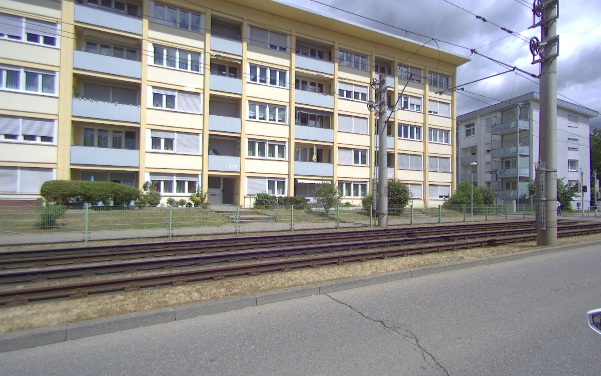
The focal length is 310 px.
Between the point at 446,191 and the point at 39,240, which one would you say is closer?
the point at 39,240

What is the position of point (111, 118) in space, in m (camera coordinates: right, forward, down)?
(-11.36, 18.34, -4.07)

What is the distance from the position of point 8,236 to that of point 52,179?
6.61 meters

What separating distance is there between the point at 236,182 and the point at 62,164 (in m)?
10.0

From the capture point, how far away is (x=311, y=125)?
23973 mm

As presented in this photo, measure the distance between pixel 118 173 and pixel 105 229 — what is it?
28.9ft

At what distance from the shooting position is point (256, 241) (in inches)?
383

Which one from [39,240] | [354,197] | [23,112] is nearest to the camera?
[39,240]

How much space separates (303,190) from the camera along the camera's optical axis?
24853 millimetres

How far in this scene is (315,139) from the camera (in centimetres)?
2406

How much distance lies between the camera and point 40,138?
17394 millimetres

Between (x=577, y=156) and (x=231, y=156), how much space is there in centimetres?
4598

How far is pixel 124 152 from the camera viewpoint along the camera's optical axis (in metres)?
18.5

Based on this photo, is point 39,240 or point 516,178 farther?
point 516,178

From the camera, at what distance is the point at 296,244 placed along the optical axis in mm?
10163

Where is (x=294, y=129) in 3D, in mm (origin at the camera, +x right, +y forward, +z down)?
(-641, 23336, -4398)

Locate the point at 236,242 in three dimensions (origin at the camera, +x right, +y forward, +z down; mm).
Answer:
(-2021, 9442, 1524)

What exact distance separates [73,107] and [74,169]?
138 inches

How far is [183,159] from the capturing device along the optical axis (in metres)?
20.1

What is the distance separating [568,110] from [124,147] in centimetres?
5124

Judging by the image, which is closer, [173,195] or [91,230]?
[91,230]

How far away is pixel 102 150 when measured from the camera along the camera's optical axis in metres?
18.1

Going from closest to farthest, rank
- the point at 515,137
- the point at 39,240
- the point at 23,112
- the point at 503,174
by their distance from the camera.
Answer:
1. the point at 39,240
2. the point at 23,112
3. the point at 515,137
4. the point at 503,174
